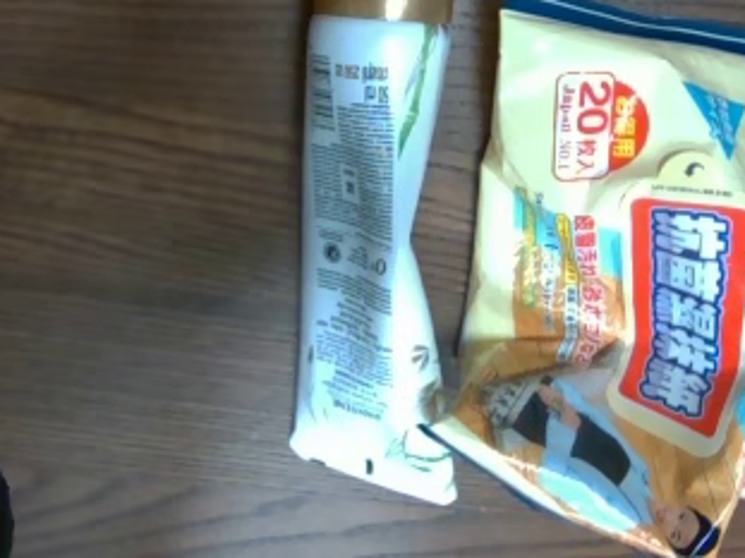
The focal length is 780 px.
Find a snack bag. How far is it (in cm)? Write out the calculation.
Location: (633, 202)
Edge pixels: (583, 522), (662, 21)
Apparent size = √((662 − 583)² + (522 − 21)²) = 507 px
Actual size ≈ 18.4 cm
Distance from the camera = focal length × actual size / apparent size = 780 × 18.4 / 507 = 28.3 cm
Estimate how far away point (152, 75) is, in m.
0.291
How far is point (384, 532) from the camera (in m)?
0.358
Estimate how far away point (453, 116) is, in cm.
30.7
